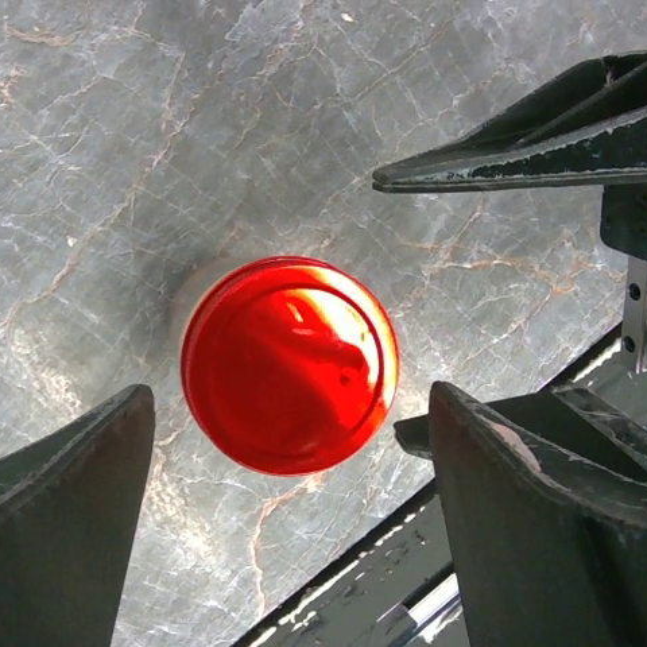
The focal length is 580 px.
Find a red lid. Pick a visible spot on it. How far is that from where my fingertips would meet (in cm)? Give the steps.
Where the fingertips would meet: at (288, 398), depth: about 14.9 cm
Red lid: at (289, 353), depth: about 16.1 cm
Ahead = object depth - fingertip depth = 16.1 - 14.9 = 1.2 cm
Right of the fingertips: about 0.0 cm
Down from the fingertips: about -1.1 cm
Total distance = sqrt(ahead^2 + right^2 + down^2) = sqrt(1.2^2 + 0.0^2 + (-1.1)^2) = 1.6 cm
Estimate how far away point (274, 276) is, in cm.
16.1
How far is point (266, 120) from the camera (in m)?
0.28
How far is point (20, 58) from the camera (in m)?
0.25
